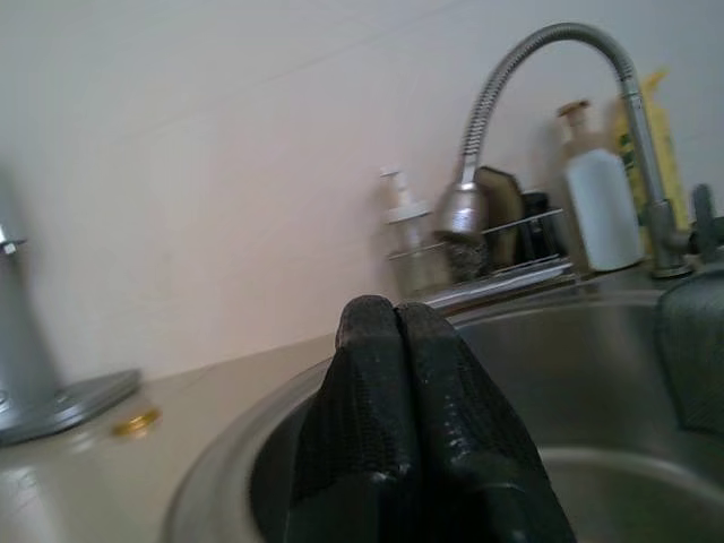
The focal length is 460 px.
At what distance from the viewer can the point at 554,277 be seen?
1.689ft

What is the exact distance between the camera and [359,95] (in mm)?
599

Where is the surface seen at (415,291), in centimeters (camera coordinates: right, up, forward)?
(6.3, -2.4, 57.6)

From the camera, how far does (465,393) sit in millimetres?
64

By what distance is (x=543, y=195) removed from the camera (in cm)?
54.7

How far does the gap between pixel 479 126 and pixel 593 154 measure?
0.207 m

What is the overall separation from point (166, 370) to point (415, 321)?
0.708 metres

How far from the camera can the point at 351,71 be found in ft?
1.961

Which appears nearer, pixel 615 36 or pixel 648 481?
pixel 648 481

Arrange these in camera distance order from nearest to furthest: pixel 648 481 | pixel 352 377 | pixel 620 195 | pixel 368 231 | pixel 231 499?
pixel 352 377, pixel 231 499, pixel 648 481, pixel 620 195, pixel 368 231

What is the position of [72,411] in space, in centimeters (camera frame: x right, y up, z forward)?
(-36.1, -17.1, 56.6)

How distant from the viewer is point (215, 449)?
367mm

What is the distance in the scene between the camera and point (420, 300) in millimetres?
549

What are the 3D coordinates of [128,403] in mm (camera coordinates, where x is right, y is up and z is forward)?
(-314, -174, 609)

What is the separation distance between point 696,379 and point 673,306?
0.199 ft

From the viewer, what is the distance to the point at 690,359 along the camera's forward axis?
36.7cm

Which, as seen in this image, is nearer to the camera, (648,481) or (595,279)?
(648,481)

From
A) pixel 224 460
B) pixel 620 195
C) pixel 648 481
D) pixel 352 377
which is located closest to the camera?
pixel 352 377

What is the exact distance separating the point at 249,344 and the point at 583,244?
0.466 metres

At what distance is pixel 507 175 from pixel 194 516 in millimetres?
424

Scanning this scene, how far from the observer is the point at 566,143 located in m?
0.533

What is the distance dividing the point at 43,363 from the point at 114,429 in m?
0.294

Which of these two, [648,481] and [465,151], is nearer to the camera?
[465,151]
